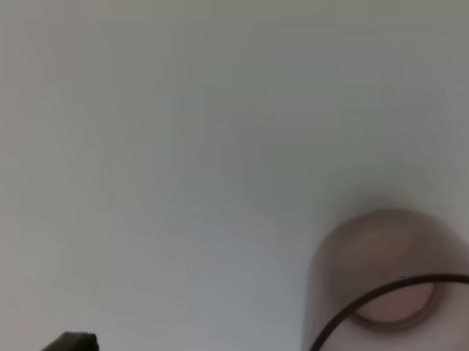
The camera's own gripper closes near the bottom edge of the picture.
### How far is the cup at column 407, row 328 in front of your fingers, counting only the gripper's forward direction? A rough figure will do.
4 inches

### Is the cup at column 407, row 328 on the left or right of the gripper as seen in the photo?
Right

